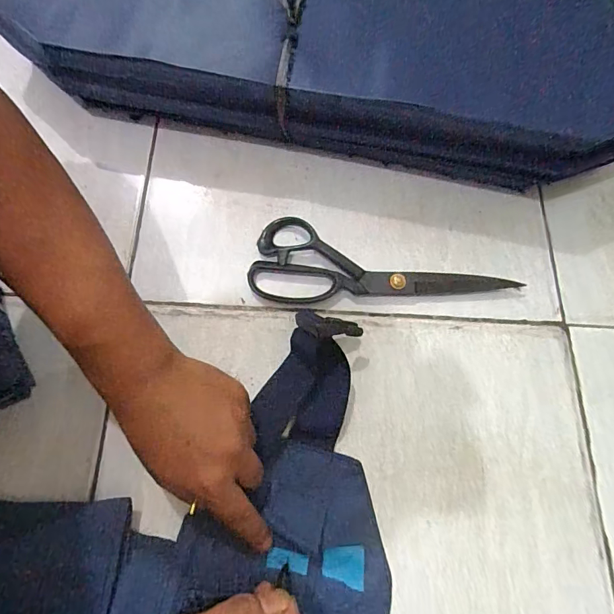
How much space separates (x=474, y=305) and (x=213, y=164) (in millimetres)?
287

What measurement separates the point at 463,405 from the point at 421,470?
6.5 cm

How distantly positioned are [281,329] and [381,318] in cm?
9.1

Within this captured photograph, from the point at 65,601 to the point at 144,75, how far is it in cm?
40.3

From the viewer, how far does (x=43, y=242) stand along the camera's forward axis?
0.798 feet

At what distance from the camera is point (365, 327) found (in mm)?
385

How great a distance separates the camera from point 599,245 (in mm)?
427

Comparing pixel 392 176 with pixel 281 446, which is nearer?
pixel 281 446

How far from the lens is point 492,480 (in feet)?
1.196

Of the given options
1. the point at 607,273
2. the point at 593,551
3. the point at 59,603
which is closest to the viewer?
the point at 59,603

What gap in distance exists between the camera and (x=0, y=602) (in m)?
0.300

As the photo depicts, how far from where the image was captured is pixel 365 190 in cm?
42.0

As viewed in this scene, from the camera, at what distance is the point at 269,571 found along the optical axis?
1.091 ft

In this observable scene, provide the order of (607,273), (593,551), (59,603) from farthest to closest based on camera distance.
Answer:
(607,273), (593,551), (59,603)

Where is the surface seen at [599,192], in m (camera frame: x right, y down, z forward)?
(0.300, -0.120, 0.441)

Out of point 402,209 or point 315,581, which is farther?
point 402,209

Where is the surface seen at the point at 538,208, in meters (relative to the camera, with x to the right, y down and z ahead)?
(0.231, -0.101, 0.426)

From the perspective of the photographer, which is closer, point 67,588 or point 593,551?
point 67,588

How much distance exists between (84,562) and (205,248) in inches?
10.19

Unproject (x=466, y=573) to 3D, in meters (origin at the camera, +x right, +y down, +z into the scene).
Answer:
(0.119, 0.198, 0.348)

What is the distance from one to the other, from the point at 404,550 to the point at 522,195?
0.338m

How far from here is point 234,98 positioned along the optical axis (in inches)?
13.90

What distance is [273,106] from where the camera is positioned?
0.354m
